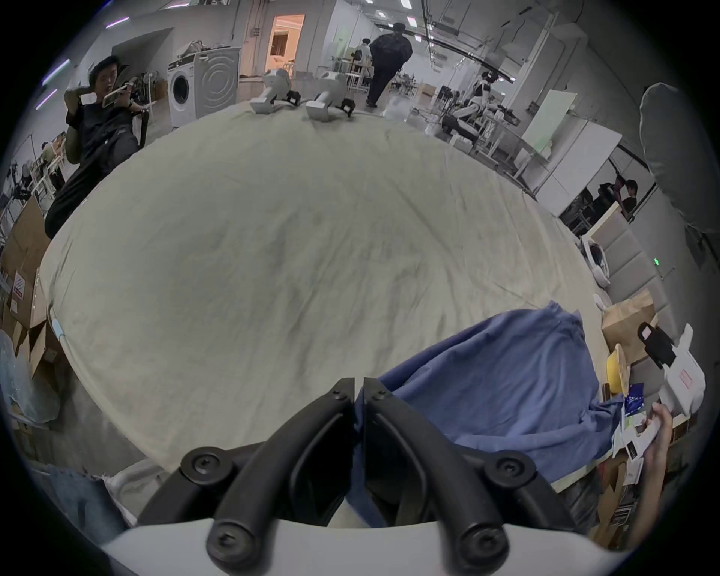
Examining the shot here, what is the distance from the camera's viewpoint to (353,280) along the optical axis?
24.5cm

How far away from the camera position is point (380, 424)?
0.074 metres

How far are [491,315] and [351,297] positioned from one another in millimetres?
211

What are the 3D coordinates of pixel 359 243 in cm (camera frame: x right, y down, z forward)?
(-0.1, -6.1, 27.8)

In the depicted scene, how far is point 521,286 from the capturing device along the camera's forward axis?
1.112ft

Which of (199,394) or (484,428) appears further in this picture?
(484,428)

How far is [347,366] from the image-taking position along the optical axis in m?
0.194

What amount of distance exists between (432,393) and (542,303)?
0.352 meters

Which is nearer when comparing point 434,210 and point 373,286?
point 373,286

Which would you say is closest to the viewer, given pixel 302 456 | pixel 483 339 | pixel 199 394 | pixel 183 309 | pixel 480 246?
pixel 302 456

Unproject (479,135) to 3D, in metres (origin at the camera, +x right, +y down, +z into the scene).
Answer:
(2.113, -2.731, 2.736)

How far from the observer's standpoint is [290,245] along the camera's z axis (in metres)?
0.249

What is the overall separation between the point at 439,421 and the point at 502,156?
524.8 centimetres

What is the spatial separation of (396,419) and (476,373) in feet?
0.663

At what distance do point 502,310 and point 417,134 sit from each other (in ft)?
2.500

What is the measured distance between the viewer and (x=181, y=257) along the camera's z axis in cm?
20.1

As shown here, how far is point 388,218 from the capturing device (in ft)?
1.051

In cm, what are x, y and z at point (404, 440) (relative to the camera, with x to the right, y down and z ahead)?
(1.5, 5.2, 6.0)

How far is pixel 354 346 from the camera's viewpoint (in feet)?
0.674

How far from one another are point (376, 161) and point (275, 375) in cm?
46.5

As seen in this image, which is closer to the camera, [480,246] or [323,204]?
[323,204]

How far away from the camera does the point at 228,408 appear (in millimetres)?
145

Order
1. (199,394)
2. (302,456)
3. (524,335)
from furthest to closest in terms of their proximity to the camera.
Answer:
(524,335)
(199,394)
(302,456)
